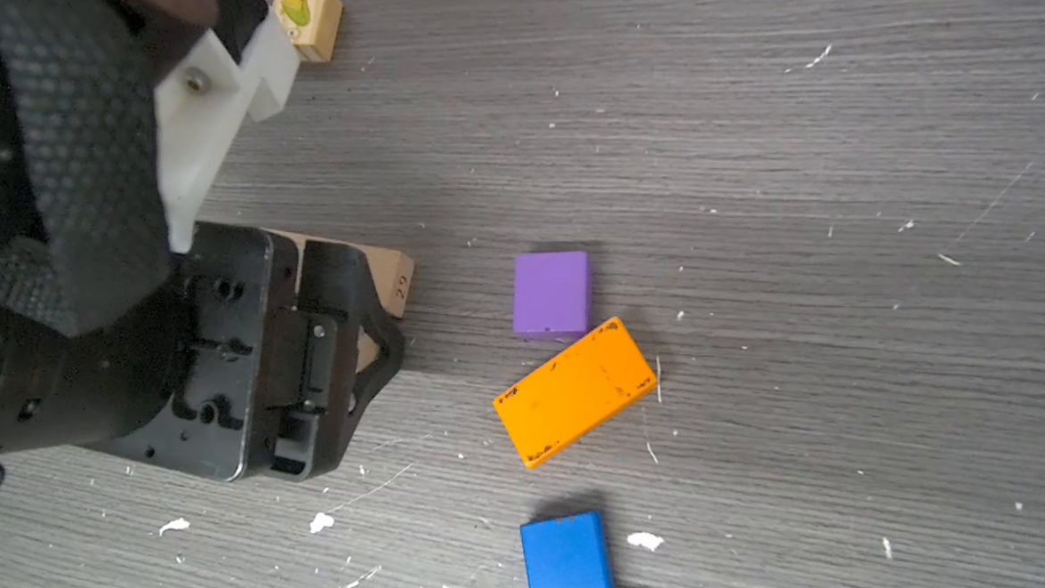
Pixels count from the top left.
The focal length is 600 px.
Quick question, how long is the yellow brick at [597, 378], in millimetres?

Roughly 58 mm.

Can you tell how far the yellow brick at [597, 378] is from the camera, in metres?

Roughly 0.225 m.

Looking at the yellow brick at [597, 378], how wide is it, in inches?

Roughly 1.1 in.

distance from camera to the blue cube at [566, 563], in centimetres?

Roughly 21.5 cm.

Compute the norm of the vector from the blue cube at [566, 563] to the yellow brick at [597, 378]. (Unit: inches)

Roughly 2.5 in.

